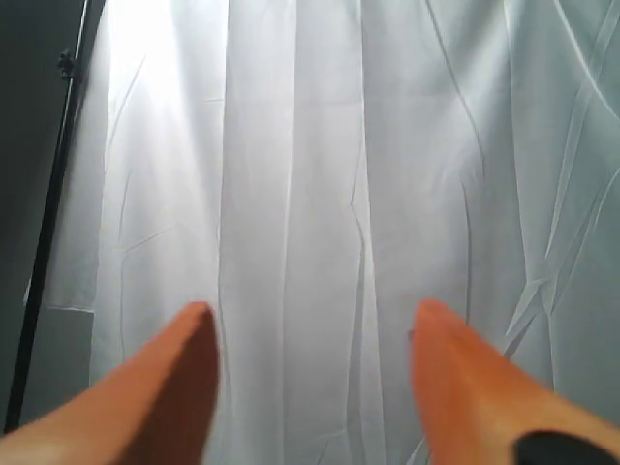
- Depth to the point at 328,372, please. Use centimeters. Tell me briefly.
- Approximately 74.0 cm.
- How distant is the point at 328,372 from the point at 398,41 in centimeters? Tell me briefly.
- About 55.8 cm.
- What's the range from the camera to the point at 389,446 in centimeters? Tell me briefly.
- 71.9 cm, roughly.
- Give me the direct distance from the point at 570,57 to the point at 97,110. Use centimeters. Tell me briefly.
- About 79.8 cm.
